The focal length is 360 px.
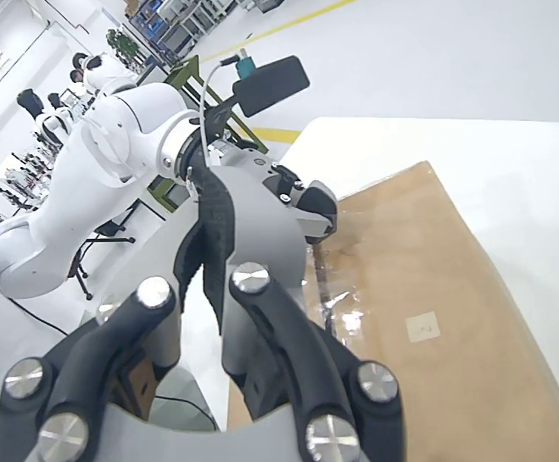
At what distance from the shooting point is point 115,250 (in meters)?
3.006

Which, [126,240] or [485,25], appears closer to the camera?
[485,25]

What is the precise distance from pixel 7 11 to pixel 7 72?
3.759ft

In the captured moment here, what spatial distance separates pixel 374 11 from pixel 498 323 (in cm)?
281.7

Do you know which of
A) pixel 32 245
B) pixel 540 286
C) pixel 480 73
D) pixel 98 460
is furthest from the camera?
pixel 480 73

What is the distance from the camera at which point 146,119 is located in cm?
35.4

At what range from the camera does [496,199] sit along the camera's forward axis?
48.2 cm

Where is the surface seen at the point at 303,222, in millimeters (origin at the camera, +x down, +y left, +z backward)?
(-8, -18, -330)

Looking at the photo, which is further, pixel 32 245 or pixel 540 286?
pixel 32 245

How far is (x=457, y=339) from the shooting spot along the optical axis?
0.258 m

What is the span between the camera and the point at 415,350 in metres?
0.269

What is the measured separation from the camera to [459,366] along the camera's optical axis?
24.8 centimetres

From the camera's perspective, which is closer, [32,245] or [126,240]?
[32,245]

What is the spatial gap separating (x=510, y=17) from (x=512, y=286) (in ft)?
5.845

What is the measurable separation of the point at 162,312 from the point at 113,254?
325.0 cm

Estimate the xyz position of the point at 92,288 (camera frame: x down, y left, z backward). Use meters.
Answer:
(0.503, 1.608, -2.826)

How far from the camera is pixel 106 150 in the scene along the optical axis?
378 millimetres

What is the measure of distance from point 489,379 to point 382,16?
2.696m

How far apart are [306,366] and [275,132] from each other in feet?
7.948

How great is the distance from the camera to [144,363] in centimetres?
7.6

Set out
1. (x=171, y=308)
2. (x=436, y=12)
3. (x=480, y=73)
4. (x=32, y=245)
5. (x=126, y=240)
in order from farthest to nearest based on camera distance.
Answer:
(x=126, y=240) > (x=436, y=12) > (x=480, y=73) > (x=32, y=245) > (x=171, y=308)

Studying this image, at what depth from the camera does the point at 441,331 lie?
26.6cm

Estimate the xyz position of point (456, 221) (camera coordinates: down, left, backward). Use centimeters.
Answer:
(-0.8, -13.7, -30.6)
